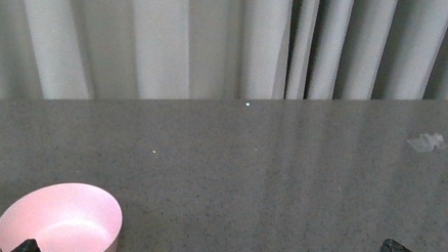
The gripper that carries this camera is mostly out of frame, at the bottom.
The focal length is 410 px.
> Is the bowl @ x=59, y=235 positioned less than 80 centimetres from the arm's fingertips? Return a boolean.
true
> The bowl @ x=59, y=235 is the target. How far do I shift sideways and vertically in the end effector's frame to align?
left: 13.1 centimetres, down: 21.4 centimetres
